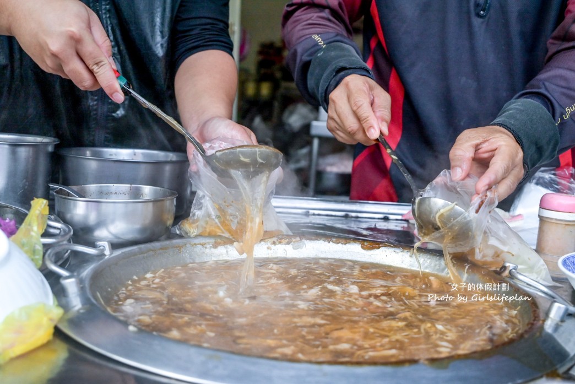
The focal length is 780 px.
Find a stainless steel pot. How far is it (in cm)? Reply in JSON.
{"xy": [128, 170], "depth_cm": 121.3}
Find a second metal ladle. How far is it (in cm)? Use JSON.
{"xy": [221, 156], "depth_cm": 110.7}
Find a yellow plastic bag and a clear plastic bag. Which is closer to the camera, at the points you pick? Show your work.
Yellow plastic bag: at (33, 231), depth: about 86.7 cm
Clear plastic bag: at (483, 231), depth: about 109.3 cm
Comparison: 86.7 < 109.3
Answer: yellow plastic bag
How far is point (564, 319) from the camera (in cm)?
88.0
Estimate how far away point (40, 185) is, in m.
1.137
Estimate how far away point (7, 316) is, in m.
0.751
